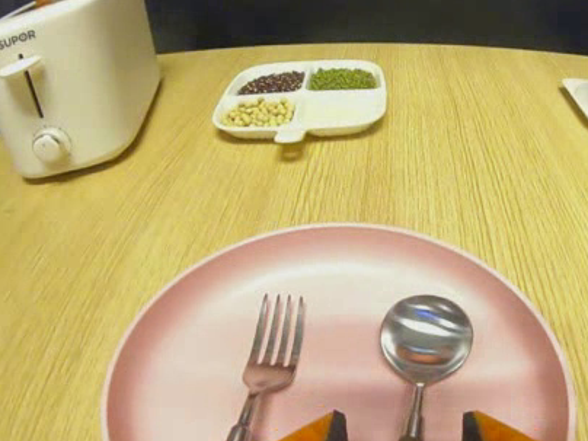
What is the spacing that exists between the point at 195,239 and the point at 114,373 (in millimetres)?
135

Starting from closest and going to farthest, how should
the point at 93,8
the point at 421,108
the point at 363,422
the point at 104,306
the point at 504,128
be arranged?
the point at 363,422, the point at 104,306, the point at 93,8, the point at 504,128, the point at 421,108

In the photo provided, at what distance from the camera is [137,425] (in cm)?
19.2

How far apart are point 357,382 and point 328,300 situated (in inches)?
2.21

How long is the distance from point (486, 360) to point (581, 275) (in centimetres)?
9.7

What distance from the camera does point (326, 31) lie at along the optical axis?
2.249 feet

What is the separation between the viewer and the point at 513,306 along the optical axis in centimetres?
20.7

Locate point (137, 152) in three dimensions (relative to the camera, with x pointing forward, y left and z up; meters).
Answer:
(0.422, 0.147, 0.071)

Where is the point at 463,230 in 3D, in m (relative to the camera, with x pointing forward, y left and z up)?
(0.290, -0.107, -0.007)

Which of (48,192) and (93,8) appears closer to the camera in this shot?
(93,8)

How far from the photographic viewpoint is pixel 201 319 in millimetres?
244

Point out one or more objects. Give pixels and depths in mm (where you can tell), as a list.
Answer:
- white toaster [63, 76]: 335 mm
- pink plate [162, 384]: 214 mm
- spoon [409, 428]
- fork [261, 382]: 213 mm

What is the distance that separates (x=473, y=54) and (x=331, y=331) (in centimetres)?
47.8

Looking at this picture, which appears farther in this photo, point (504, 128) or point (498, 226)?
point (504, 128)

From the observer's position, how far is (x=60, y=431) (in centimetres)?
20.7

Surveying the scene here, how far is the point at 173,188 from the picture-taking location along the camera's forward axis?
1.207ft

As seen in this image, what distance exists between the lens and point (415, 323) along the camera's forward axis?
0.213 metres

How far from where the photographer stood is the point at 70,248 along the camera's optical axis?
1.069 feet
